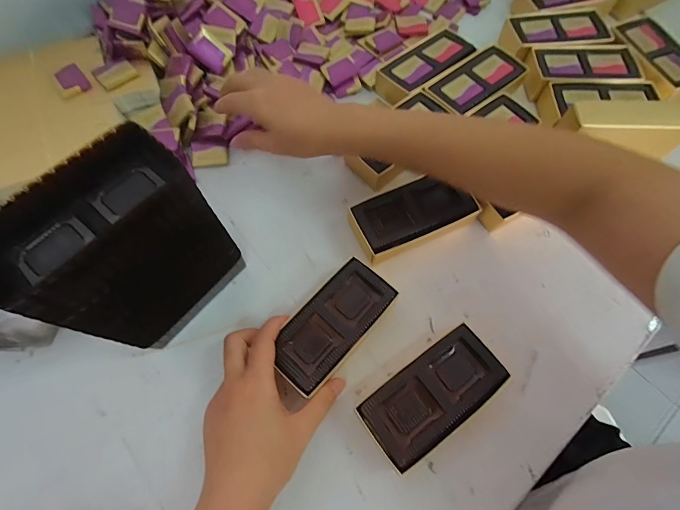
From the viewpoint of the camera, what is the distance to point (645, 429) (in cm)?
51.5

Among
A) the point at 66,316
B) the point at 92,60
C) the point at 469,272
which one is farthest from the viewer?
the point at 92,60

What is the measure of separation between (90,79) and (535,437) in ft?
1.822

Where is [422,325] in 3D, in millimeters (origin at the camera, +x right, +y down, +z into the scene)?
(76, 65, 314)

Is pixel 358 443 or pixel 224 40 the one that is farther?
pixel 224 40

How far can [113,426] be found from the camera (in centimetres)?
28.6

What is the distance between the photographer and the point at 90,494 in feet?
0.880

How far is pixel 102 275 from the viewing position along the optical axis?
0.200 metres

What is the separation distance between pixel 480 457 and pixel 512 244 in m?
0.196

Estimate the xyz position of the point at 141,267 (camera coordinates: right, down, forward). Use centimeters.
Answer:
(-12.7, 0.8, 22.0)

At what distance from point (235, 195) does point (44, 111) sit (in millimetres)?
215

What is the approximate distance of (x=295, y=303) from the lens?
325mm

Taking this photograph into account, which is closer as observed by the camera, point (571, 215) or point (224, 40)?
point (571, 215)

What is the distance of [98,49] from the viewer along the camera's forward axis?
394 millimetres

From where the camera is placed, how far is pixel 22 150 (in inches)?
13.31

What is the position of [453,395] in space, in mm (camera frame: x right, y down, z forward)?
(88, 109, 266)

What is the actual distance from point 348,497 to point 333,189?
11.12 inches

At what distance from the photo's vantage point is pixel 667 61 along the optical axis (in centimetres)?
39.0

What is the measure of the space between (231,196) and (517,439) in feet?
1.149

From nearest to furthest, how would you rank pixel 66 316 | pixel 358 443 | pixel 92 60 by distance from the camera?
pixel 66 316
pixel 358 443
pixel 92 60

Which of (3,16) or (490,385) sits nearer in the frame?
(490,385)

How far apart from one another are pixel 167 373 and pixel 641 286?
364 mm

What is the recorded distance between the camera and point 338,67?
1.367 feet
